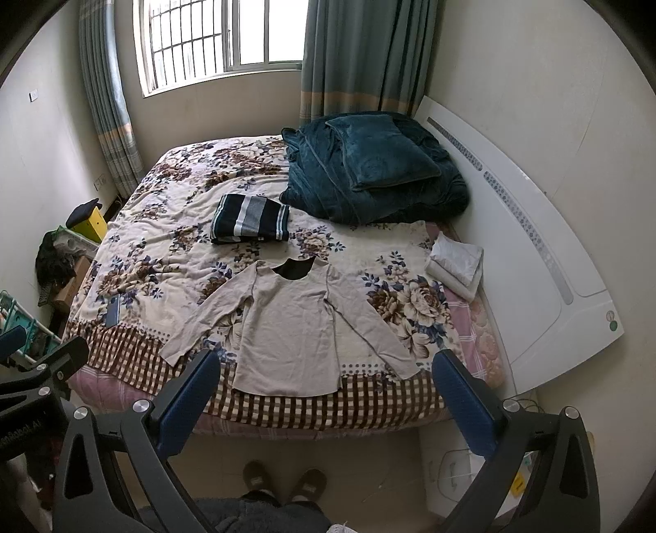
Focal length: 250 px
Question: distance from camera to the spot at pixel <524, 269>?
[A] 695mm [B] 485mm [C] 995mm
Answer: A

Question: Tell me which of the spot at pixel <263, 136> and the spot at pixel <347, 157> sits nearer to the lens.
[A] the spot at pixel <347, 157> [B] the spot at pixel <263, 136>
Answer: A

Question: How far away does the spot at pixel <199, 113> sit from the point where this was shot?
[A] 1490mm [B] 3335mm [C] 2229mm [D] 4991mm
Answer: A

